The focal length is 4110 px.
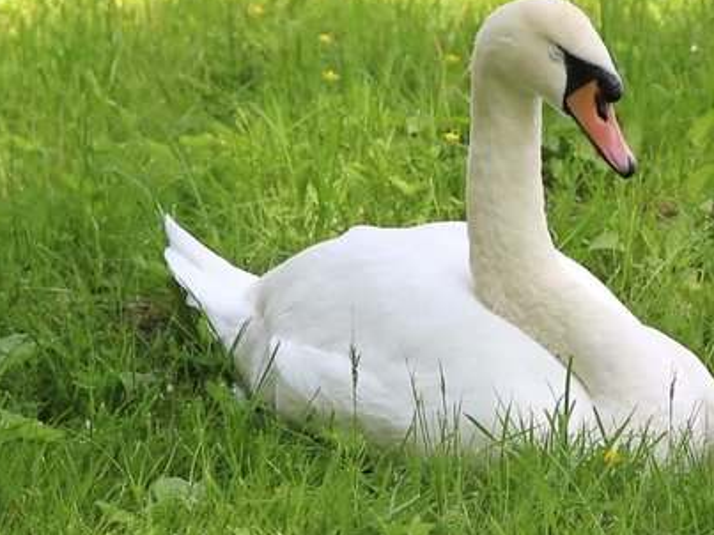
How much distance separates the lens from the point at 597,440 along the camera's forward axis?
794cm

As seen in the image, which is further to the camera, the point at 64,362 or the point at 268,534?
the point at 64,362

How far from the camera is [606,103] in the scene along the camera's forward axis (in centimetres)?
820

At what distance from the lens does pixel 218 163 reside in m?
11.2

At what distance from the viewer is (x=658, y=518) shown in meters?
7.49

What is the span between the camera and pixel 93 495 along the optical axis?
7.91m

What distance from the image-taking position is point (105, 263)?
10342mm

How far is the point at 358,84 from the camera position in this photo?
11.7m

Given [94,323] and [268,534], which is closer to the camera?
[268,534]

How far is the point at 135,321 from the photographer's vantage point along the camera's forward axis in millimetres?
9824

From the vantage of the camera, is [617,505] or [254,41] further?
[254,41]

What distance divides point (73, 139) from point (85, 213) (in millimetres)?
1255

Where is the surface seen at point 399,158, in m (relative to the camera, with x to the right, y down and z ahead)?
(0.11, -0.29, 11.02)

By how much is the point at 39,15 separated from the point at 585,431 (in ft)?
18.5

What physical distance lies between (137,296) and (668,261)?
1.32 metres

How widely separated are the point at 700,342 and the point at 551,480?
1.95 meters

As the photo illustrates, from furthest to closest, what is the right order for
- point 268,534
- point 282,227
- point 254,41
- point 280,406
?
1. point 254,41
2. point 282,227
3. point 280,406
4. point 268,534

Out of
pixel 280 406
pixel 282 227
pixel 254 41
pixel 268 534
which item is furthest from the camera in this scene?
pixel 254 41

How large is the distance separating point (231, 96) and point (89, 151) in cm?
92

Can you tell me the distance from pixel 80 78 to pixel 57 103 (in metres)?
0.23

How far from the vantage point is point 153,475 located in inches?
321

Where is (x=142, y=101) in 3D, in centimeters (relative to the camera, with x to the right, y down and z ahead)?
(-64, -50, 1230)

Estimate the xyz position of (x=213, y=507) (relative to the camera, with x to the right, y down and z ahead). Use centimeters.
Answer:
(-26, 44, 758)
